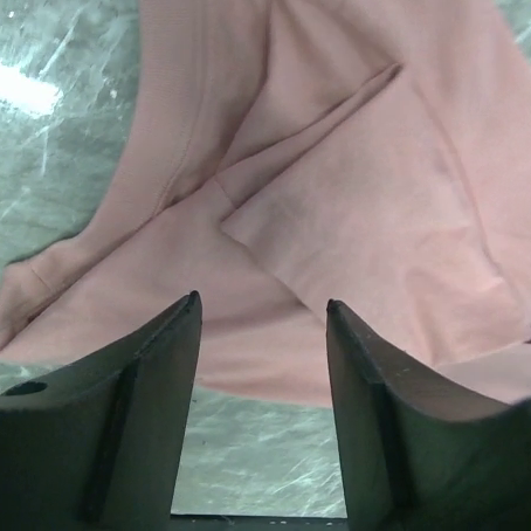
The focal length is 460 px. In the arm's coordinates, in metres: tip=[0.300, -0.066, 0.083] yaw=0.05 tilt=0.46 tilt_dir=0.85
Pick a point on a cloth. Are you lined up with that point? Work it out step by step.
Cloth: pixel (349, 136)
Spot straight below the gripper: (218, 211)
Gap right in the picture ≈ 0.061 m
Gap up in the picture ≈ 0.030 m
Picture right, in the arm's axes = (cos(yaw), sin(yaw)) = (cos(0.05), sin(0.05)) = (0.999, 0.050)
Picture up, in the arm's axes = (-sin(yaw), cos(yaw)) = (-0.050, 0.999)
Move = gap right × picture right + gap up × picture up = 0.061 × (0.999, 0.050) + 0.030 × (-0.050, 0.999) = (0.059, 0.033) m
Goal = tip + move = (0.300, -0.066) + (0.059, 0.033) = (0.359, -0.033) m
Distance to move = √(0.059² + 0.033²) = 0.068 m
Lined up (within 0.02 m)? 0.068 ≥ 0.02, so no
